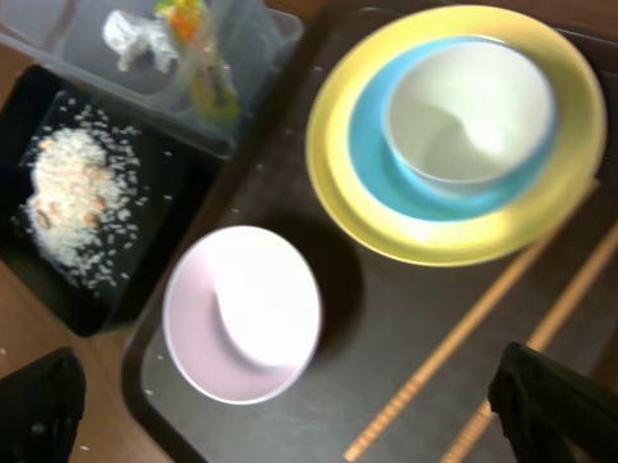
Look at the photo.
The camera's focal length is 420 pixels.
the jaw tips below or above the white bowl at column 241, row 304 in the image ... below
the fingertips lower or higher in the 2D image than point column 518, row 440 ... higher
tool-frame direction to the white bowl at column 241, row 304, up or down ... down
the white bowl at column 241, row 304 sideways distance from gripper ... left: 34 mm
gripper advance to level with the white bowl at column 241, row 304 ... 206 mm
